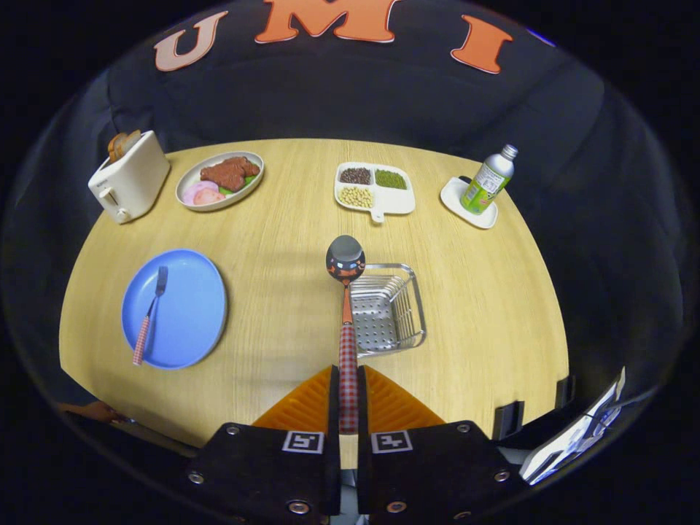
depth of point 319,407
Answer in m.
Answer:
0.090
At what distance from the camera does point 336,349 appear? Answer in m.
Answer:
0.292
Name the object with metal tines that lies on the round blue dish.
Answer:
A fork with a checkered handle.
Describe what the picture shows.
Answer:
A gripper holds a spoon with a checkered handle over a light wooden table set with a toaster, plates of food, a wire basket, a bottle and a blue plate with a fork.
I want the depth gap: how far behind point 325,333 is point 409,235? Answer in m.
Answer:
0.101
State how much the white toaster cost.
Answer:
Can't tell from the photo.
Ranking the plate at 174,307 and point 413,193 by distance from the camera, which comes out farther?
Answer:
point 413,193
